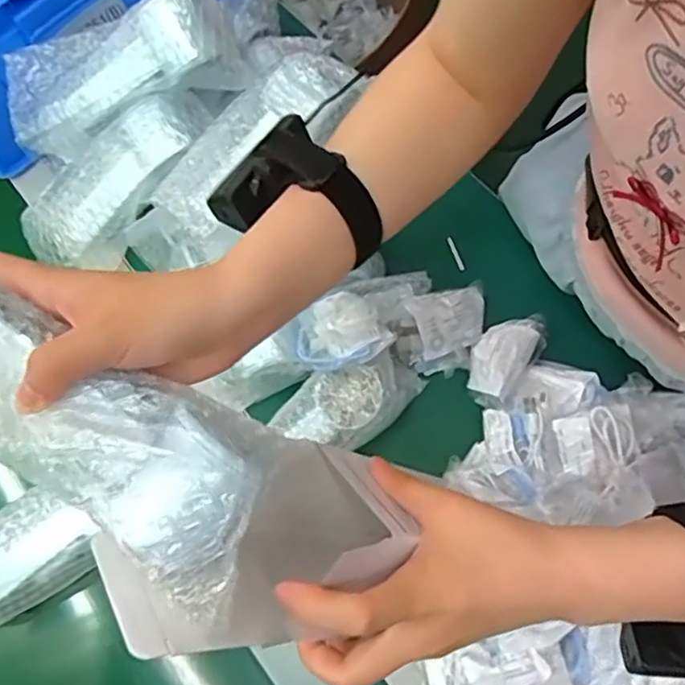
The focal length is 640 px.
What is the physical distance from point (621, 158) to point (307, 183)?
0.473ft

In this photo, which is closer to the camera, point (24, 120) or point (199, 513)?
point (199, 513)

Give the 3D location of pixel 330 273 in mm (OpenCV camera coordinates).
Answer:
(-6, -36, 331)

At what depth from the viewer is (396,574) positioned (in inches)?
11.41

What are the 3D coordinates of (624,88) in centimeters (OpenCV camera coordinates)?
(10.8, -9.7, 24.1)

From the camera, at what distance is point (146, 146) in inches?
20.57

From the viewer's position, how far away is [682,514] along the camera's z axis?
31.6 centimetres

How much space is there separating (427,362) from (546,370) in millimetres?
93

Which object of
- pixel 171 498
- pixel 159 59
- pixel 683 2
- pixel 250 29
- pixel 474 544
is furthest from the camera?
pixel 250 29

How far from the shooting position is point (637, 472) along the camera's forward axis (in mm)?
411

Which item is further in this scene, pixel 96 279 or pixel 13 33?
pixel 13 33

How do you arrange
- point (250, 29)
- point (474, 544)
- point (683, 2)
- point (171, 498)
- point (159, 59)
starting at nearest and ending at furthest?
point (683, 2)
point (171, 498)
point (474, 544)
point (159, 59)
point (250, 29)

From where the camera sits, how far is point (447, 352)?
0.52m

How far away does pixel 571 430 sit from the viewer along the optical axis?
44.9 cm

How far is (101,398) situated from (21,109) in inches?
15.28

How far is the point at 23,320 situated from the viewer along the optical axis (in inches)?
10.75

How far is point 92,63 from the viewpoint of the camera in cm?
51.6

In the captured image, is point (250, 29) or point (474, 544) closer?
point (474, 544)

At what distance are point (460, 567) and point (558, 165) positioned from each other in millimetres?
306

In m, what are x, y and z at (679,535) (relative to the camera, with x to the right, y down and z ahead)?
(0.157, 0.090, 0.300)

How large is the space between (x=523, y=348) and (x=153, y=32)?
14.96 inches

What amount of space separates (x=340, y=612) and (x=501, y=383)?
27.3 centimetres

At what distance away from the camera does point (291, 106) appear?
49.2 centimetres
